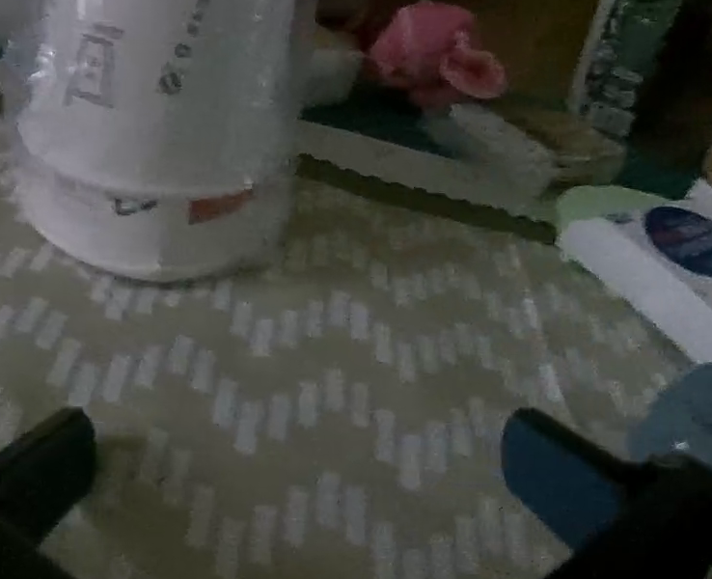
As for point (174,469) and point (544,323), the farther away is point (544,323).
The range from the camera to point (372,86) is 343mm.
By my estimate, point (373,237) is 240mm from the camera.
